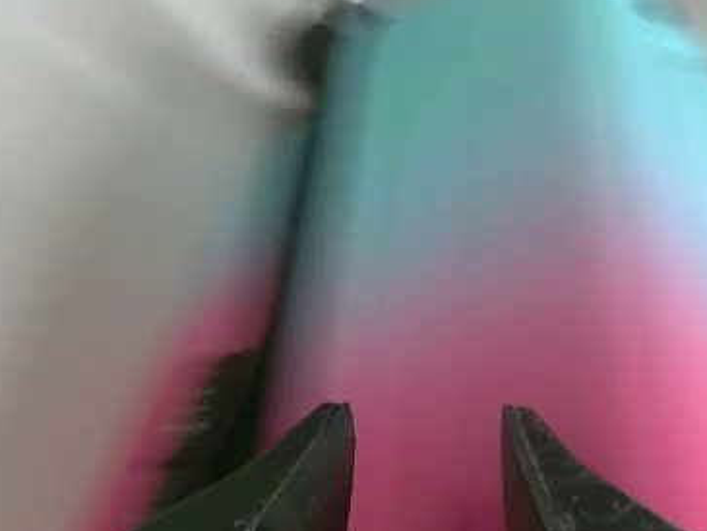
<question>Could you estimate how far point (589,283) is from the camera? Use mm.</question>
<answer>181</answer>
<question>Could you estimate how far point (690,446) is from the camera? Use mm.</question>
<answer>163</answer>
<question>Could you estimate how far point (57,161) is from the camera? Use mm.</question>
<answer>365</answer>
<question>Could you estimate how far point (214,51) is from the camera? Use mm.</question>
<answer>456</answer>
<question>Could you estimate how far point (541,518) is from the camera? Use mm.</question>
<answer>84</answer>
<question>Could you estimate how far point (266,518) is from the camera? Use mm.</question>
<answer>88</answer>
